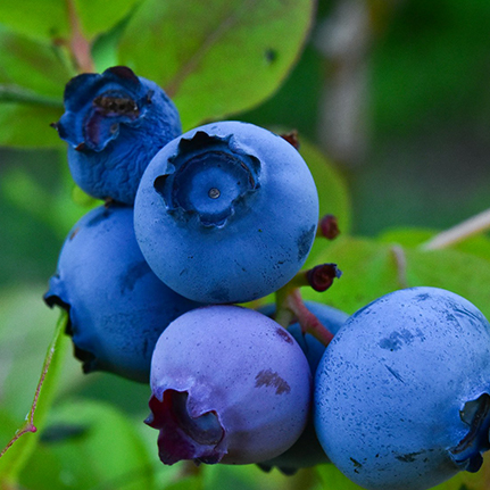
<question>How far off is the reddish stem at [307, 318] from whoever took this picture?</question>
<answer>Roughly 0.088 metres.</answer>
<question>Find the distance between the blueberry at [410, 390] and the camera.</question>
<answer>Roughly 0.078 metres.</answer>
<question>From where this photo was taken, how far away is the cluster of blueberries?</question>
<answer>Roughly 0.080 metres.</answer>
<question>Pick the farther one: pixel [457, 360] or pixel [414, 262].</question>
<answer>Pixel [414, 262].</answer>
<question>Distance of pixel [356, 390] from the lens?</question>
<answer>Roughly 0.079 metres.</answer>
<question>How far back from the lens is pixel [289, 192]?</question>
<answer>Roughly 0.080 metres.</answer>
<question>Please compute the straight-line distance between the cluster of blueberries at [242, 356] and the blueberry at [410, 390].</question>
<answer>Roughly 0.012 metres.</answer>
